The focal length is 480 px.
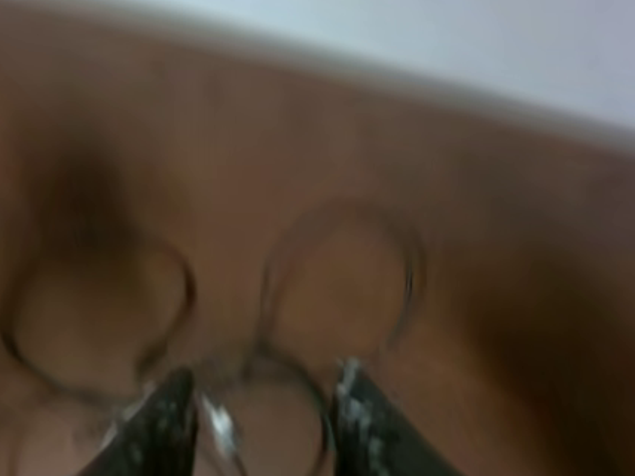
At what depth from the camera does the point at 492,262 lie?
19.04 inches

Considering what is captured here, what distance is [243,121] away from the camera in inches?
21.95

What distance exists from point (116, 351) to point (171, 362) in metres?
0.05

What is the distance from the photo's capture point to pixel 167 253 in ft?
1.57

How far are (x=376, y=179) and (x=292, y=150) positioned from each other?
0.322ft

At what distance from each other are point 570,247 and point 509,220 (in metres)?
0.06

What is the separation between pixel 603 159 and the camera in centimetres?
54.1

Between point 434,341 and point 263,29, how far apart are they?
444 millimetres

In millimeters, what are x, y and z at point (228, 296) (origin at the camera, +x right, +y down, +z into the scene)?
(-87, 56, 458)

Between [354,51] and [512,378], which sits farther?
[354,51]

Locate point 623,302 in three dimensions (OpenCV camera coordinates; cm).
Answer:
(27.2, 5.8, 46.8)

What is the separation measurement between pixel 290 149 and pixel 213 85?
0.455ft

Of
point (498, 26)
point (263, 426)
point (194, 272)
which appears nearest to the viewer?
point (263, 426)

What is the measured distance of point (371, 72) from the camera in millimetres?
595

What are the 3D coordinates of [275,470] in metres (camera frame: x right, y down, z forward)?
(-0.035, 0.190, 0.391)

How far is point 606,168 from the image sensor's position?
53.5cm

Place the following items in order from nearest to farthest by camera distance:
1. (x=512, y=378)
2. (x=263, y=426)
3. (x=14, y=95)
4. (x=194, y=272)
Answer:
1. (x=263, y=426)
2. (x=512, y=378)
3. (x=194, y=272)
4. (x=14, y=95)

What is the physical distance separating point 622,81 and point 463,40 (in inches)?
6.44

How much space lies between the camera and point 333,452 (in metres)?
0.40

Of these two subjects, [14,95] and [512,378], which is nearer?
[512,378]

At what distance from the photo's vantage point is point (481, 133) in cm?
55.5

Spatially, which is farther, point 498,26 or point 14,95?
point 14,95

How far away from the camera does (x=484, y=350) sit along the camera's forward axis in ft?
1.46
